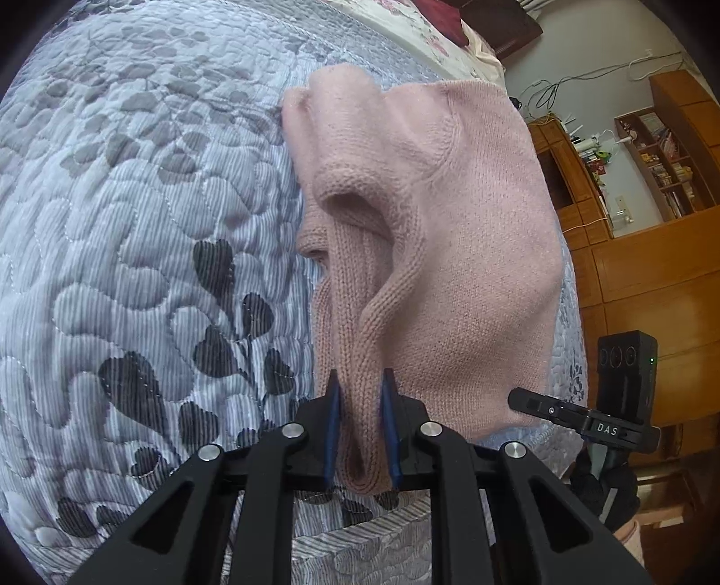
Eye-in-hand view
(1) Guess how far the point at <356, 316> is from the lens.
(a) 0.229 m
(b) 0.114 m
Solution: b
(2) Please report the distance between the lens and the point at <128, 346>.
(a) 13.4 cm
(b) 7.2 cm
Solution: b
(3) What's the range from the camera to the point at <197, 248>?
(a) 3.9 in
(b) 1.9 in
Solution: a
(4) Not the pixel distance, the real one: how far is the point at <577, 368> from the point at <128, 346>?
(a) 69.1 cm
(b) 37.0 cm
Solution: a
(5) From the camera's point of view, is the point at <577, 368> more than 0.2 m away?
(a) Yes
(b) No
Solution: a
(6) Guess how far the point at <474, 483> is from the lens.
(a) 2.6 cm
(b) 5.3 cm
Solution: b
